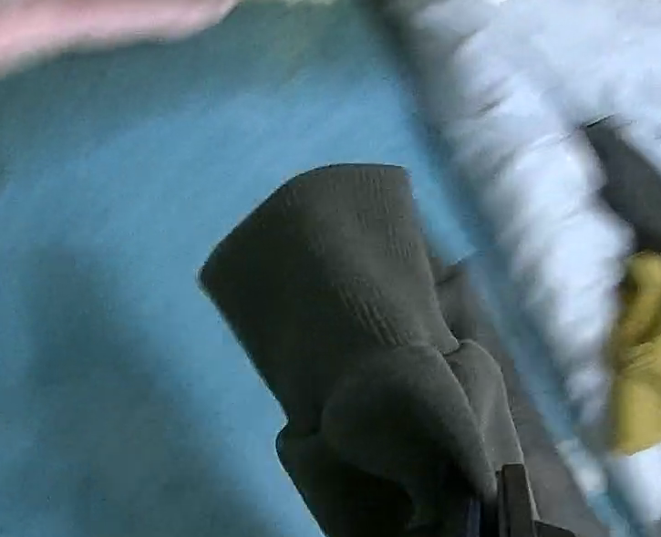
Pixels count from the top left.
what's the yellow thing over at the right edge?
a piece of mustard-yellow fabric
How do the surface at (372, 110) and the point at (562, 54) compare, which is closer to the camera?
Closer: the surface at (372, 110)
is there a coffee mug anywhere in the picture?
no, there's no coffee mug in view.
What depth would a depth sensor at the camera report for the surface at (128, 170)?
It's about 262 mm away.
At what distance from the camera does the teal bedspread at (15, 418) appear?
About 193 mm from the camera.
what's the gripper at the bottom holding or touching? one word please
clothing
